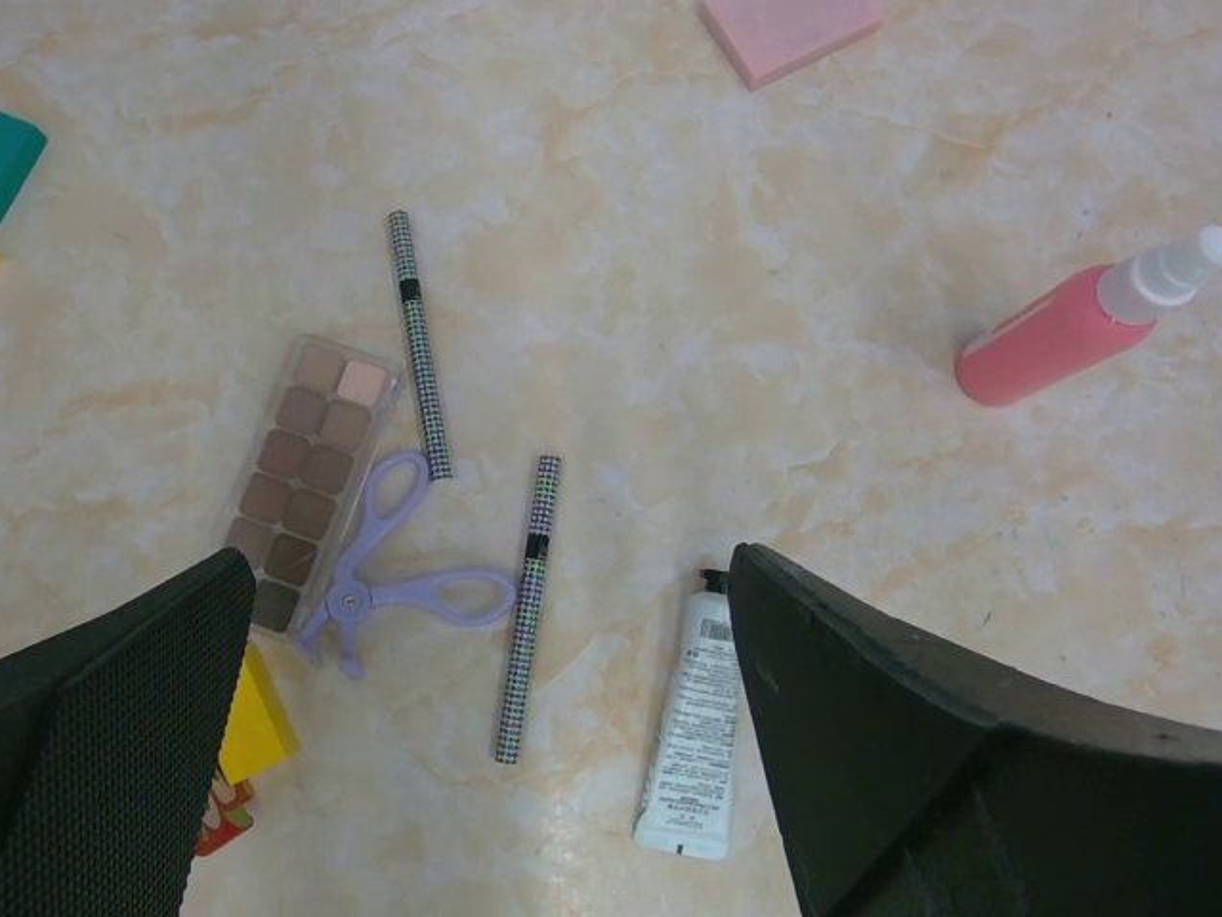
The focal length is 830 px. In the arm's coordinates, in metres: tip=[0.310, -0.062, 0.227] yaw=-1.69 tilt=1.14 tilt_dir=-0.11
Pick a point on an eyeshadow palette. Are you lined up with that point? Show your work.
Eyeshadow palette: pixel (337, 386)
Going straight down, the gripper lands at: (502, 634)
Error right in the image ~ -0.073 m
Error up in the image ~ 0.109 m
Image right, in the arm's axes = (cos(yaw), sin(yaw)) = (cos(-1.69), sin(-1.69)) = (-0.119, -0.993)
Image up, in the arm's axes = (-sin(yaw), cos(yaw)) = (0.993, -0.119)
Move = error right * image right + error up * image up = -0.073 * (-0.119, -0.993) + 0.109 * (0.993, -0.119) = (0.117, 0.060) m
Goal = tip + move = (0.310, -0.062) + (0.117, 0.060) = (0.427, -0.002) m
Length of the move = sqrt(0.117**2 + 0.060**2) = 0.131 m
Lined up (within 0.02 m)? 0.131 >= 0.02, so no
